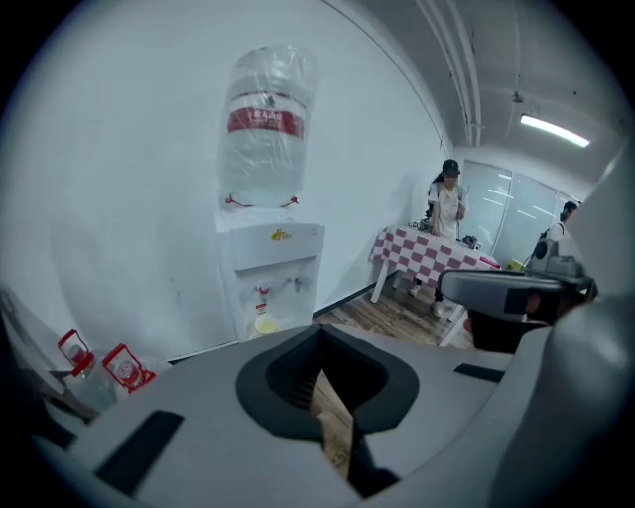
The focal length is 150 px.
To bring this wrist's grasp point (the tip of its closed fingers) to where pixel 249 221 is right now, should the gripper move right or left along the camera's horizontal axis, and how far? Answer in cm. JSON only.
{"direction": "left", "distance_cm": 16.4}

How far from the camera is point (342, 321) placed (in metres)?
1.088

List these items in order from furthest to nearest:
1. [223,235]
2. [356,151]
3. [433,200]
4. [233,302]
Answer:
1. [433,200]
2. [356,151]
3. [233,302]
4. [223,235]

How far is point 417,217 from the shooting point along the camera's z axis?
161.0 centimetres

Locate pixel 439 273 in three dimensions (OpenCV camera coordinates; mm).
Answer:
(800, 132, 840)

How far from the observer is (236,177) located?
30.6cm

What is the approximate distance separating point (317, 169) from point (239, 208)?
427 mm

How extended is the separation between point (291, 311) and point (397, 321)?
1063 mm

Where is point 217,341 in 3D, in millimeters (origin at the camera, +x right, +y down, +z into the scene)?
(-543, 474, 646)

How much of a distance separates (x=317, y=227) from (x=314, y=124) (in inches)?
19.24

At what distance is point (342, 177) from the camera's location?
0.735 m

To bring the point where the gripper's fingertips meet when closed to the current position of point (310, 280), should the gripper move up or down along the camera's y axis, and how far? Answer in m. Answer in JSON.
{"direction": "down", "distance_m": 0.034}

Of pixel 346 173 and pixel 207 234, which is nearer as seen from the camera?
pixel 207 234

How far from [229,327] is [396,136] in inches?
64.47

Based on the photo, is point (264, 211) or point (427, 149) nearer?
point (264, 211)

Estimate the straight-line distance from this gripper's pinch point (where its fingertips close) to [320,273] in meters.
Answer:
0.825

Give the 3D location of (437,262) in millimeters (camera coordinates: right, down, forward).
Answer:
(784, 58, 845)

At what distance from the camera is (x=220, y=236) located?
26.8 centimetres

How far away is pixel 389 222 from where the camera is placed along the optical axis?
121.4 cm

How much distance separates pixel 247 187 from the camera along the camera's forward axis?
328 mm

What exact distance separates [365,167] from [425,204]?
141.5 cm

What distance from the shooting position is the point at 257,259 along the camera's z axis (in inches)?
13.15

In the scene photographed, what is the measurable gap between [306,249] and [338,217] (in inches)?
19.11

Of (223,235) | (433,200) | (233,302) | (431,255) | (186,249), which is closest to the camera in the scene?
(223,235)

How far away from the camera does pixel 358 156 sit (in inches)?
29.17

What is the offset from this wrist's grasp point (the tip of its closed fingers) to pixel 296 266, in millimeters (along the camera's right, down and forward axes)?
(-74, -16, 318)

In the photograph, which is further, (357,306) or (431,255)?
(357,306)
